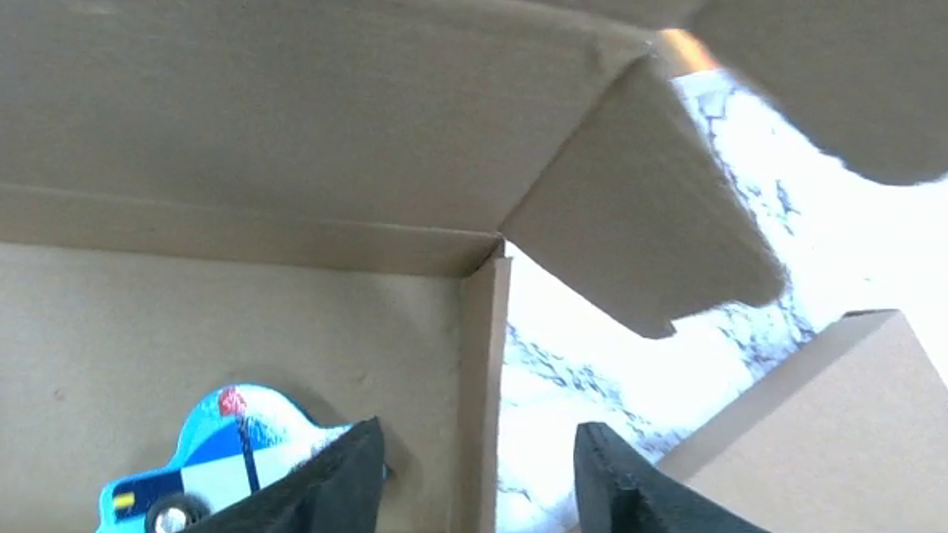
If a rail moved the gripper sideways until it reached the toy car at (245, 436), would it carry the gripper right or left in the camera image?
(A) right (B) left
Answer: (B) left
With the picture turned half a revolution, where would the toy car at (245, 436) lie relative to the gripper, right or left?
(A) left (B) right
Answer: (B) right
